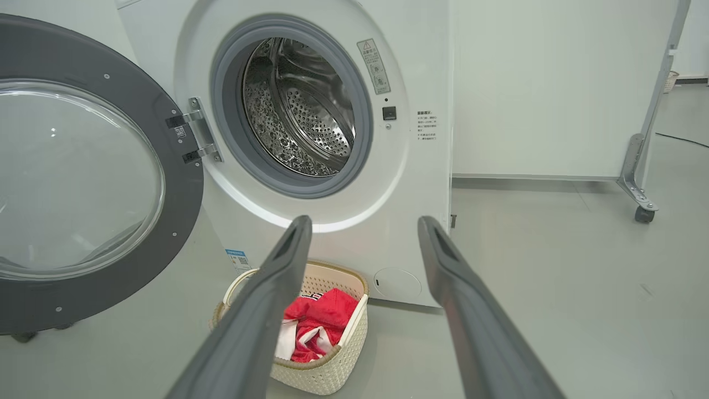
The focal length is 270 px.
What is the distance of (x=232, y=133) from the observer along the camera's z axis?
563 mm

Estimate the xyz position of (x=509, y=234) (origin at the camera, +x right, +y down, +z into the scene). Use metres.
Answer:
(0.520, 0.045, 0.890)

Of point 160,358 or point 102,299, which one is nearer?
point 102,299

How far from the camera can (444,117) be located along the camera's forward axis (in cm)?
41.9

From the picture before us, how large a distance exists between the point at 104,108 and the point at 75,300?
32.7cm

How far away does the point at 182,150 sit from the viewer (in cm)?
55.7

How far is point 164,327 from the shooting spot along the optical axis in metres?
0.76

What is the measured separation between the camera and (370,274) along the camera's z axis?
661 millimetres

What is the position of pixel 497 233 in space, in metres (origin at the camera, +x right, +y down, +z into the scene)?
(0.487, 0.043, 0.902)

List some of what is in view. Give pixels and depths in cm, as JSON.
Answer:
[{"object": "white wall panel", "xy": [554, 83], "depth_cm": 81.7}, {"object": "wheeled frame leg", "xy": [636, 189], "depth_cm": 87.8}]

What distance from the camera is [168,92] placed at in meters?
0.53

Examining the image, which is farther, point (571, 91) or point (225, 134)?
point (571, 91)

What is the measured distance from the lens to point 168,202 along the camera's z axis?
1.789ft

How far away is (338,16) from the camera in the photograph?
387 millimetres

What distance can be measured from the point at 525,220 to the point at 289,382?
89.2cm

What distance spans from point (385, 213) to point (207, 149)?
416mm

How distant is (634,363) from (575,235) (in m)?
0.44
